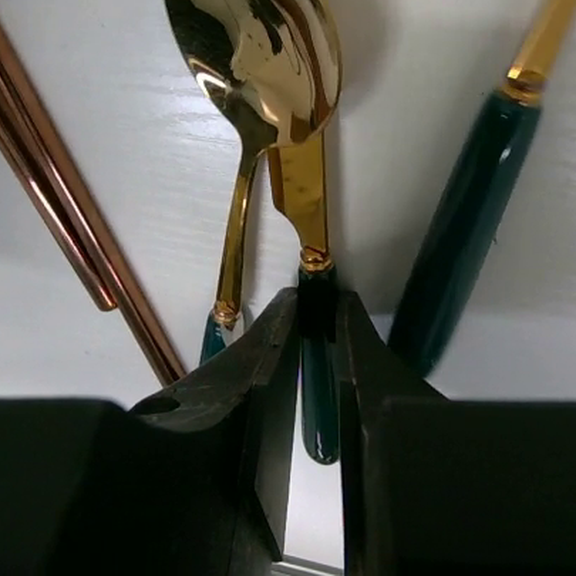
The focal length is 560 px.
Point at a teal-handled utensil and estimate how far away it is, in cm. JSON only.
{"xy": [485, 174], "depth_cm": 11.2}
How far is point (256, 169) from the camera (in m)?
0.129
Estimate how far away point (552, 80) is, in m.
0.104
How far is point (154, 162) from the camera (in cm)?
13.5
